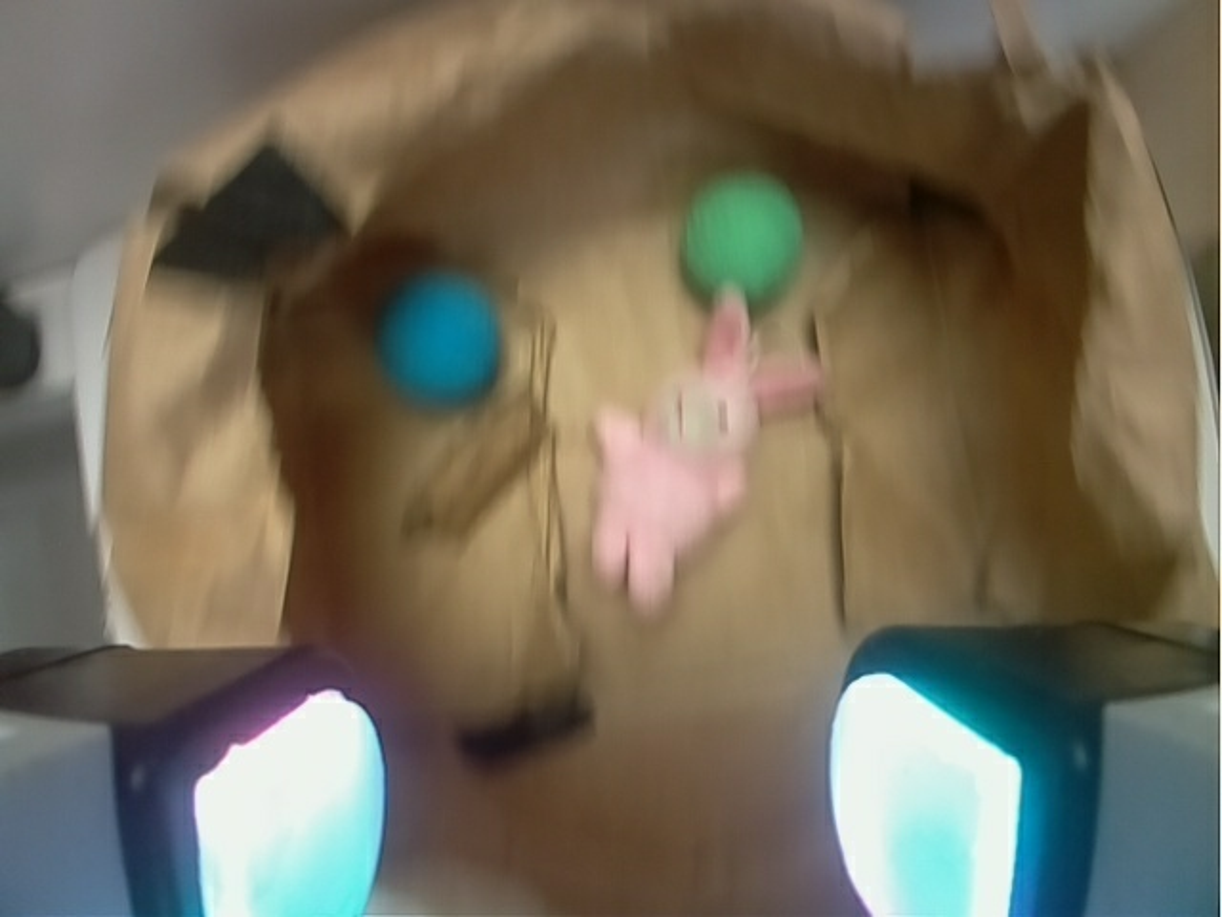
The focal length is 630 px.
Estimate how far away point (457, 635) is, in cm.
22.1
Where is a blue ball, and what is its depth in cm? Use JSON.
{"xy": [438, 339], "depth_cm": 18.8}
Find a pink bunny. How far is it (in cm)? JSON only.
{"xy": [678, 459], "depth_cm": 19.8}
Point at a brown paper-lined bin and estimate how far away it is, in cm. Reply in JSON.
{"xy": [191, 478], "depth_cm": 12.3}
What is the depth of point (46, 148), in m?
0.18
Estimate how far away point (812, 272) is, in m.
0.23
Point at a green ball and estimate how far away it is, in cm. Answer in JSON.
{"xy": [743, 234], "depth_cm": 19.5}
